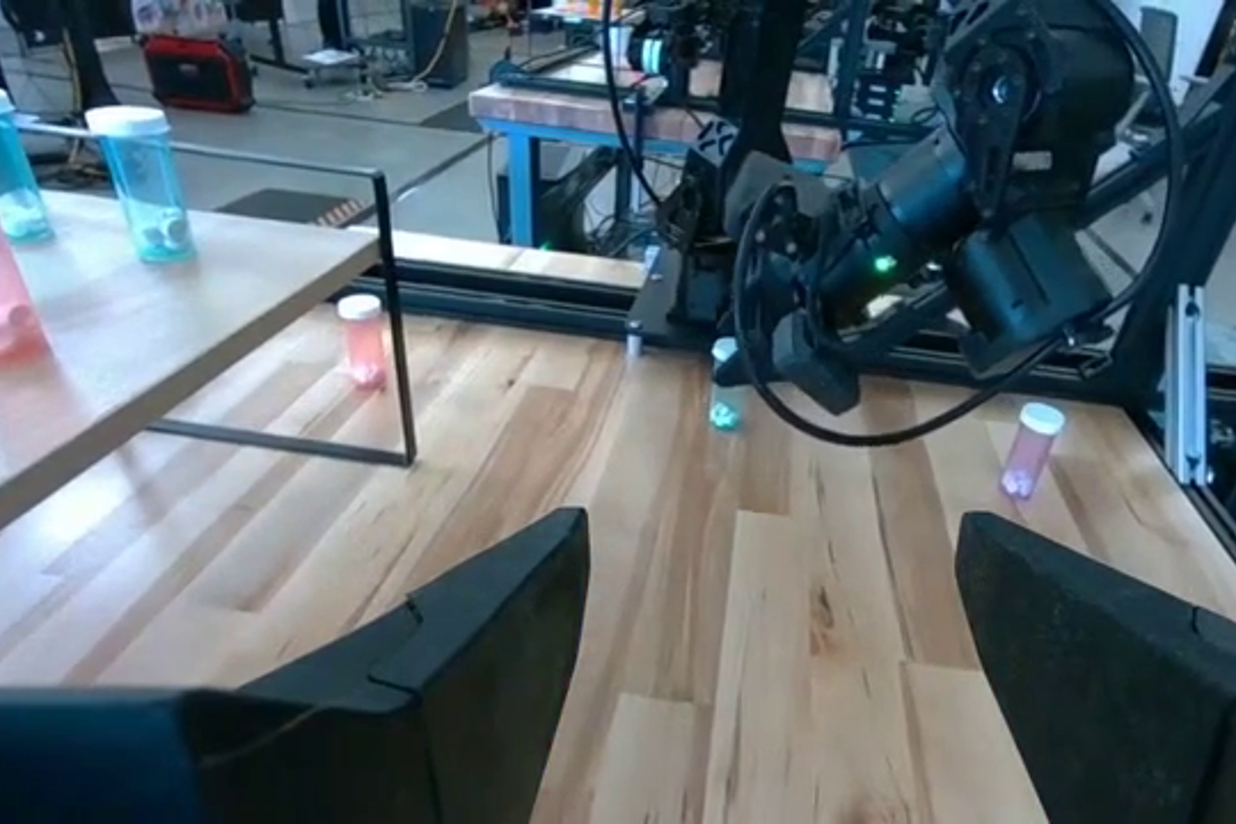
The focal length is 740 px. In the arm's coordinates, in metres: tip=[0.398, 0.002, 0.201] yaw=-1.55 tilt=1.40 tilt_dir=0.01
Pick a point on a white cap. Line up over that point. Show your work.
White cap: pixel (117, 122)
Spot straight below the gripper: below the image
Error right in the image ≈ -0.265 m
Error up in the image ≈ 0.239 m
Image right, in the arm's axes = (cos(yaw), sin(yaw)) = (cos(-1.55), sin(-1.55)) = (0.021, -1.000)
Image up, in the arm's axes = (-sin(yaw), cos(yaw)) = (1.000, 0.021)
Move = error right × image right + error up × image up = -0.265 × (0.021, -1.000) + 0.239 × (1.000, 0.021) = (0.233, 0.270) m
New position = tip + move = (0.398, 0.002) + (0.233, 0.270) = (0.631, 0.272) m
Distance to move = √(0.233² + 0.270²) = 0.357 m
Lined up before moving (within 0.02 m)? 0.357 ≥ 0.02, so no
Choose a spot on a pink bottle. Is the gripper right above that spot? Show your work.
Pink bottle: pixel (1044, 420)
Spot straight below the gripper: below the image
Error right in the image ≈ 0.209 m
Error up in the image ≈ 0.325 m
Image right, in the arm's axes = (cos(yaw), sin(yaw)) = (cos(-1.55), sin(-1.55)) = (0.021, -1.000)
Image up, in the arm's axes = (-sin(yaw), cos(yaw)) = (1.000, 0.021)
Move = error right × image right + error up × image up = 0.209 × (0.021, -1.000) + 0.325 × (1.000, 0.021) = (0.329, -0.202) m
New position = tip + move = (0.398, 0.002) + (0.329, -0.202) = (0.727, -0.200) m
Distance to move = √(0.329² + (-0.202)²) = 0.386 m
Lined up (within 0.02 m)? 0.386 ≥ 0.02, so no
